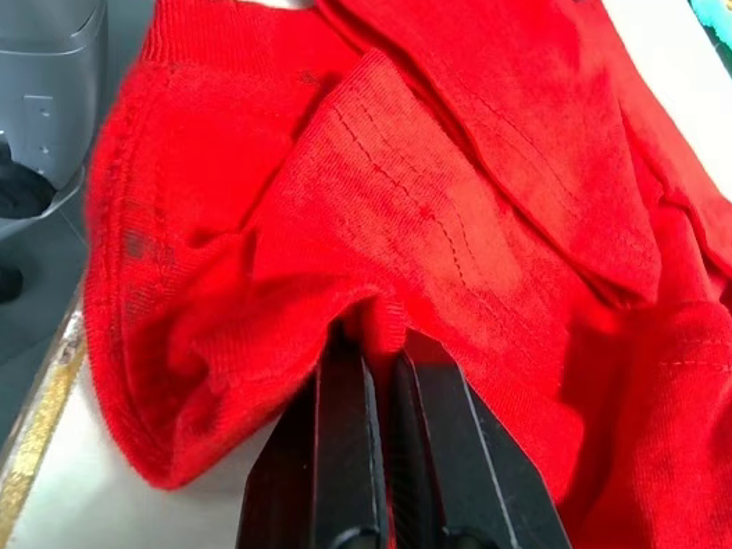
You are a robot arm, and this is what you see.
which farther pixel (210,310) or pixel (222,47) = pixel (222,47)
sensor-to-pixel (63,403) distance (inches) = 3
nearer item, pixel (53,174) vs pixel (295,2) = pixel (295,2)
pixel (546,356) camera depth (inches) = 5
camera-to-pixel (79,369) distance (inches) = 4
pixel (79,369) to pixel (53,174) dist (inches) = 16
